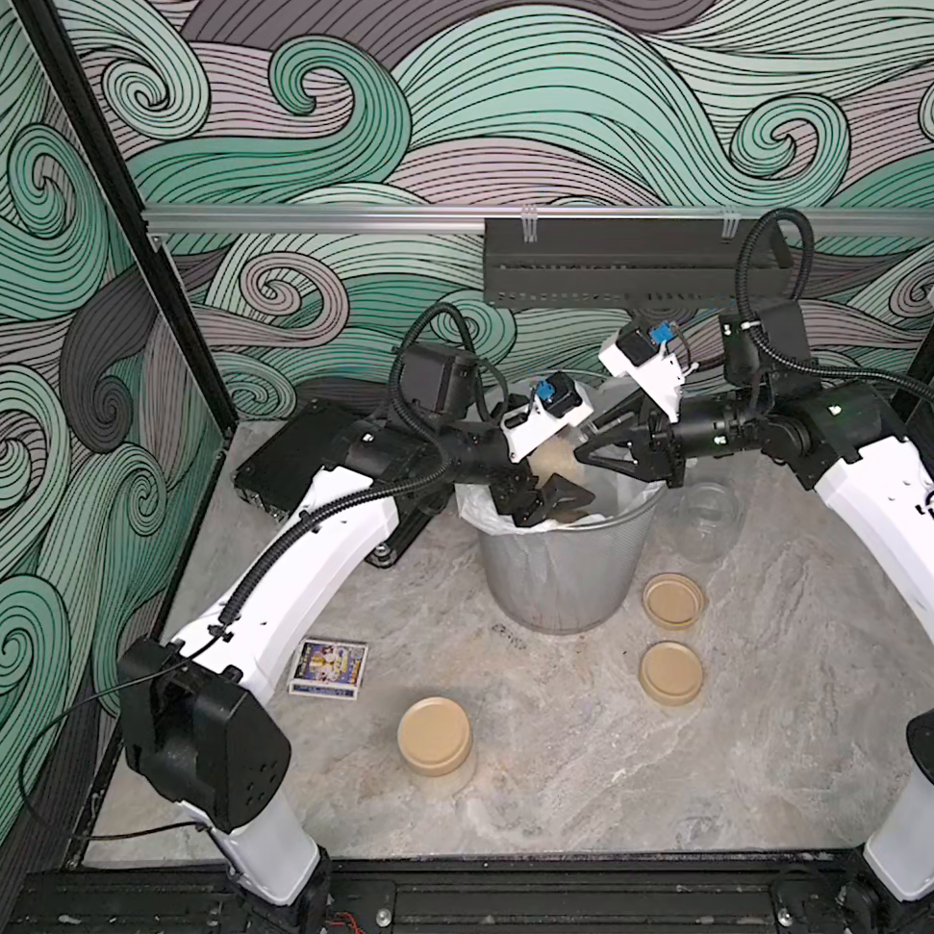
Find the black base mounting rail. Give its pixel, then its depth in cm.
(773, 911), 75.2 cm
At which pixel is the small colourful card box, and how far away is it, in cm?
(324, 667), 91.9 cm
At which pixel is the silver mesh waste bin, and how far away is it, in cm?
(564, 580), 85.9 cm
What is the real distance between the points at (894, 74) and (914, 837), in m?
0.839
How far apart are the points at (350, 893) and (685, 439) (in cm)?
60.6
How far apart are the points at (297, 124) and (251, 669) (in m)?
0.718
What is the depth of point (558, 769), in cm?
85.8
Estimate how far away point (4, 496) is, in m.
0.759
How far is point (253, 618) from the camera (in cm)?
46.8
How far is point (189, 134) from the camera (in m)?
0.901
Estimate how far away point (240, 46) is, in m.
0.820
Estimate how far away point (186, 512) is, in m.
1.141
